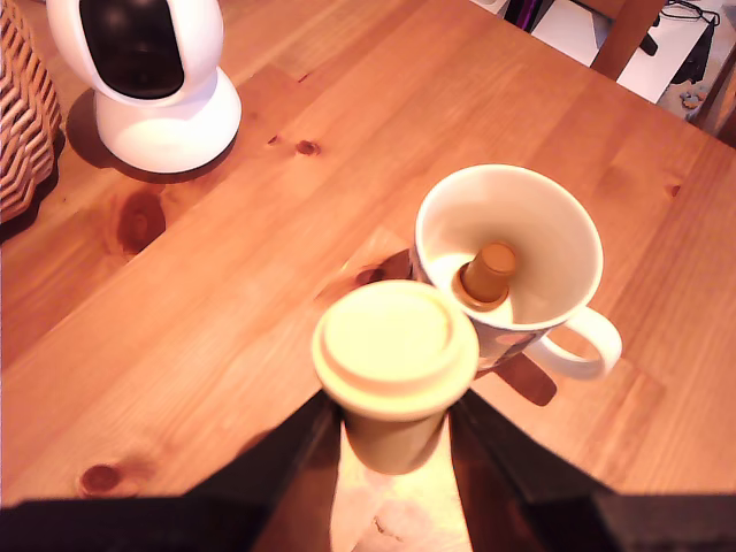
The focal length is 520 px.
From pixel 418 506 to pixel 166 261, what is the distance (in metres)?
0.184

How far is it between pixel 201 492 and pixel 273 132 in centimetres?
29.1

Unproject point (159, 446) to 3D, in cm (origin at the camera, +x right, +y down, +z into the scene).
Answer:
(-9.8, 8.1, 24.8)

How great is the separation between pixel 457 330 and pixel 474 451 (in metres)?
0.023

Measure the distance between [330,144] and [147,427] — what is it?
0.653 ft

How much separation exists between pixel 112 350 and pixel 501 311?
206 mm

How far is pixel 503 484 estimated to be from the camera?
0.279 feet

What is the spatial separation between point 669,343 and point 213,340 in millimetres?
253

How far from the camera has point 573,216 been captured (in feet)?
0.777

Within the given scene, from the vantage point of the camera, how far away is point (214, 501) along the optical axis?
0.204ft

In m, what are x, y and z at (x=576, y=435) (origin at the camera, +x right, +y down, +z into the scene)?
(0.108, 0.082, 0.269)

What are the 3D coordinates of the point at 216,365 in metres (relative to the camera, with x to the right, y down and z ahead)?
(-0.076, 0.046, 0.268)

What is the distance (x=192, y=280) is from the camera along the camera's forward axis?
288mm

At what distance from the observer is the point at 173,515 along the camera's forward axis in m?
0.057

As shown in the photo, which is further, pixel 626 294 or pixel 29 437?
pixel 626 294

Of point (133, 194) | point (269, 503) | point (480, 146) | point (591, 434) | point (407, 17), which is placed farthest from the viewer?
point (407, 17)

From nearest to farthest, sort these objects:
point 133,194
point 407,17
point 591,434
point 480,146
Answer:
point 591,434 < point 133,194 < point 480,146 < point 407,17

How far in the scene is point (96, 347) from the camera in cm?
26.6

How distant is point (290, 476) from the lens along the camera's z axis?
0.087 metres

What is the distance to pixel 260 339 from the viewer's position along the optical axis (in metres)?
0.276

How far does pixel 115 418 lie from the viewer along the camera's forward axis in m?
0.252

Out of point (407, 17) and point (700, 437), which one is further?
point (407, 17)

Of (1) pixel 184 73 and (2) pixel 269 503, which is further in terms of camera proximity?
(1) pixel 184 73
